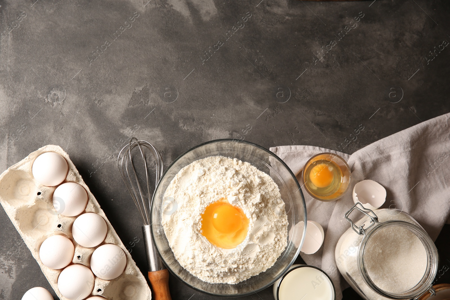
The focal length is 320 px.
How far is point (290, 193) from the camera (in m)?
0.403
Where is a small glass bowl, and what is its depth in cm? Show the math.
Location: (343, 180)
Edge pixels: (324, 152), (334, 200)
Size in the image = √((334 - 324)² + (200 - 152)²) = 49 px
True size ≈ 6.6 cm
Depth = focal length · true size / size in the image = 320 · 6.6 / 49 = 43.1 cm
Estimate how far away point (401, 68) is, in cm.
46.8
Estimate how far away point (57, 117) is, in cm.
44.6
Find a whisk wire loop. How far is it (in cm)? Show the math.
Location: (128, 175)
Edge pixels: (134, 137), (145, 224)
Size in the image = √((145 - 134)² + (224 - 137)²) = 88 px
True size ≈ 12.2 cm
Depth = focal length · true size / size in the image = 320 · 12.2 / 88 = 44.4 cm
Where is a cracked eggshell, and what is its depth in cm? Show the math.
Location: (369, 194)
Edge pixels: (353, 188), (386, 200)
Size in the image = √((386 - 353)² + (200 - 188)²) = 35 px
True size ≈ 4.6 cm
Depth = focal length · true size / size in the image = 320 · 4.6 / 35 = 42.1 cm
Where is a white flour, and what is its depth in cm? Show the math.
Location: (238, 194)
Edge pixels: (193, 162), (256, 274)
Size in the image = √((256 - 193)² + (274 - 162)²) = 129 px
True size ≈ 15.2 cm
Depth = focal length · true size / size in the image = 320 · 15.2 / 129 = 37.7 cm
